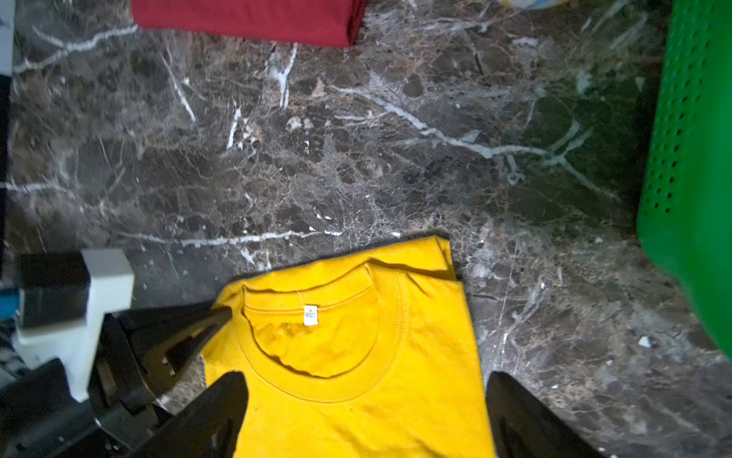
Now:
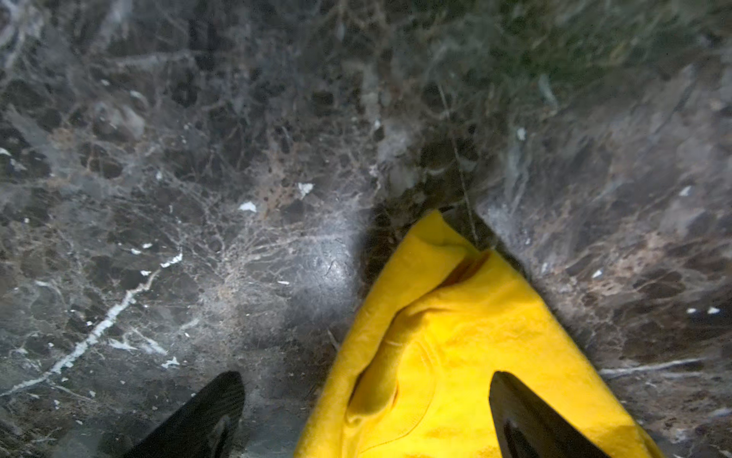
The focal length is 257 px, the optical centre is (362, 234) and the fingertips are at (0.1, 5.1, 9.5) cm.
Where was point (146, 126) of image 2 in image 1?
[381, 177]
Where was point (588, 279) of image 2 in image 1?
[549, 387]
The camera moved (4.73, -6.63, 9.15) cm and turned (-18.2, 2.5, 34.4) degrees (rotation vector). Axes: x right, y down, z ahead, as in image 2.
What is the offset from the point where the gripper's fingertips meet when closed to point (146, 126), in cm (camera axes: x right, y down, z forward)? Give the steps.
Match in image 1: (381, 177)
Lens distortion: small
Without the rotation = (381, 177) rotated by (18.2, -2.5, -34.4) degrees = (306, 89)
Shift in x = 306 - 146 = 160 px
Pixels from centre = 306 - 362 = -56 px
Depth = (focal length * move right - pixels from centre * move ahead) / shift = (257 * 4.73 - (-56) * 9.15) / 160 = (1215.61 - (-512.4)) / 160 = 1728.01 / 160 = 10.8 cm
Right of the camera: about -9.1 cm
Down from the camera: about -4.3 cm
From the fingertips = (right, down, depth) - fingertips = (-9.1, -4.3, 10.8) - (0.1, 5.1, 9.5) = (-9.2, -9.4, 1.3) cm
If I closed now, would that point be between the fingertips? no
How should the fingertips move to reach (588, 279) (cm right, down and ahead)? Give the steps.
Match in image 1: (549, 387)
Lens distortion: small, but non-square pixels can throw off triangulation
Depth: about 11.1 cm
Right of the camera = (x - centre x) * depth / focal length = (588 - 362) * 11.1 / 257 = 9.8 cm
Down from the camera = (y - centre y) * depth / focal length = (279 - 234) * 11.1 / 257 = 1.9 cm
From the fingertips = (right, down, depth) - fingertips = (9.8, 1.9, 11.1) - (0.1, 5.1, 9.5) = (9.7, -3.2, 1.6) cm
If I closed now, would that point be between the fingertips? no
